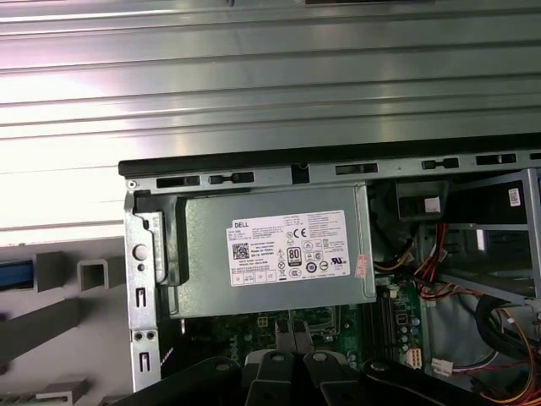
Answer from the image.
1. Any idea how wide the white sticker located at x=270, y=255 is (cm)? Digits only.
4.2
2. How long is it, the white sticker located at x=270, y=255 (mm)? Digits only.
77
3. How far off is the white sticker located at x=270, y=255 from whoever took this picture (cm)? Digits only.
21.6
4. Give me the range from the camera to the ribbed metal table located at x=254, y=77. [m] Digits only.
0.383
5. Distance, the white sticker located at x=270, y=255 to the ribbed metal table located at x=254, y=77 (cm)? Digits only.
24.7
